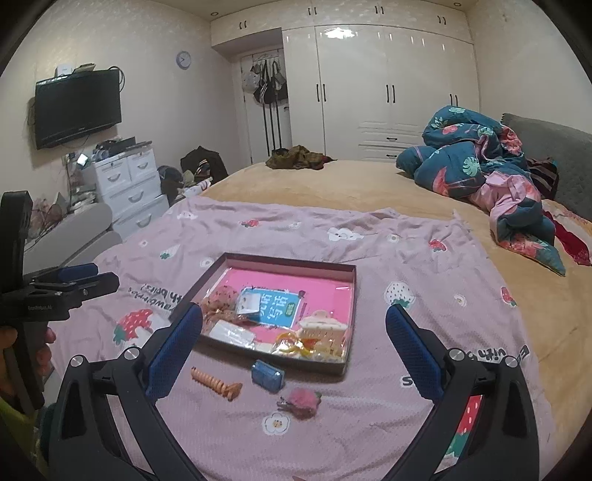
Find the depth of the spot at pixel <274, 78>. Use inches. 104.4in
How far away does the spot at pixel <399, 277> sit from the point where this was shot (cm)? 43.2cm
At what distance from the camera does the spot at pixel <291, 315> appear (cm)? 38.9cm
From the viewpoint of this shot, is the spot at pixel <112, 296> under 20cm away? Nope
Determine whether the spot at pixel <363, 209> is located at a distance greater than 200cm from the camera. Nope
